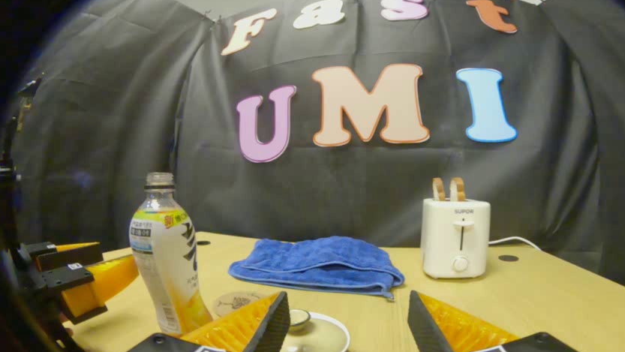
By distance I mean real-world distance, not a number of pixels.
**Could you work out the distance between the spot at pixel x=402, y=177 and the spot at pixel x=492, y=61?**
My estimate is 23.6 inches.

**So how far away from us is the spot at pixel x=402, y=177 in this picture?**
The depth is 27.3 inches.

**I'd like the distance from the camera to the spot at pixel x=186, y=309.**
Depth: 6.7 inches.

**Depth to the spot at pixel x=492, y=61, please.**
About 22.8 inches.

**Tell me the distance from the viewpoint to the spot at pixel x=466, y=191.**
Approximately 23.6 inches.

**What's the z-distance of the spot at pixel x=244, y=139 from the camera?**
The camera is 36.4 inches from the spot at pixel x=244, y=139.

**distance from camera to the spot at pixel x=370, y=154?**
Close to 29.1 inches.

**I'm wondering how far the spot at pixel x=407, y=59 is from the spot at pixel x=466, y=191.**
Close to 21.9 inches.

